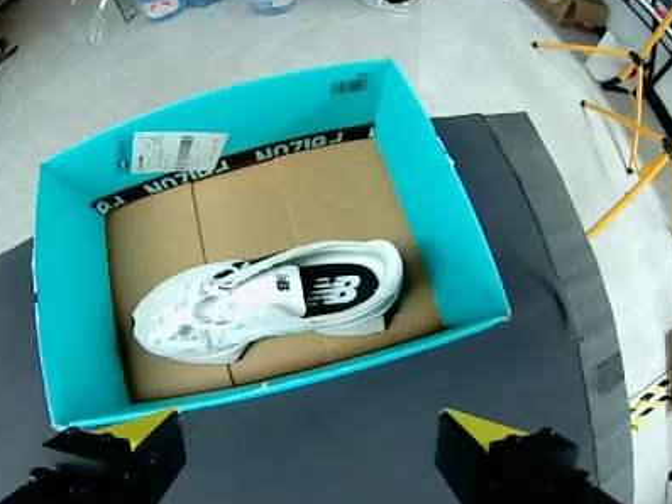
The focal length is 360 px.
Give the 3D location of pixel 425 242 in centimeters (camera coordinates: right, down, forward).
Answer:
(10.1, -1.1, 39.3)

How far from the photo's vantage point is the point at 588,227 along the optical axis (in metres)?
1.329

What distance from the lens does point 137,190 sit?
409 millimetres

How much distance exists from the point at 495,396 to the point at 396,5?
2.122 m

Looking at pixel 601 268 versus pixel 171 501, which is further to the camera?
pixel 601 268

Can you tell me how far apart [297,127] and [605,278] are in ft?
4.954

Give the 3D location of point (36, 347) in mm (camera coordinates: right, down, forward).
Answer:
(-438, 129, 370)

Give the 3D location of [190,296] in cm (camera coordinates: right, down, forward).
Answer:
(-13.8, 4.1, 31.7)

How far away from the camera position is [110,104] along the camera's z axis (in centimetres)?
146.7

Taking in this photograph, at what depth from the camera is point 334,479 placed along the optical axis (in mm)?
345

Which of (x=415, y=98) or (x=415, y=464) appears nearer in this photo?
(x=415, y=98)

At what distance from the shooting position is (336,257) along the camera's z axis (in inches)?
13.95

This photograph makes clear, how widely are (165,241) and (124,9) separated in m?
2.293

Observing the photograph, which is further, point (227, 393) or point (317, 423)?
point (317, 423)

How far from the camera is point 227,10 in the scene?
169.8 cm

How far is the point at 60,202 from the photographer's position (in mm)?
315

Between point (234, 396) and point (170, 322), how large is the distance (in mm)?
119

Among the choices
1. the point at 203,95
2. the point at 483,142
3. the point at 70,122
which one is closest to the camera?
the point at 203,95

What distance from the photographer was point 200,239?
422 millimetres

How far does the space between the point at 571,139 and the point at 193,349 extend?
192.0 cm

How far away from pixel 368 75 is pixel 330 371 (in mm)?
299

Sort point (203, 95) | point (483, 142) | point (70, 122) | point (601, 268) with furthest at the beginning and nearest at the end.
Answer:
point (70, 122)
point (601, 268)
point (483, 142)
point (203, 95)

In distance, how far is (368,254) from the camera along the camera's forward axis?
1.119 ft
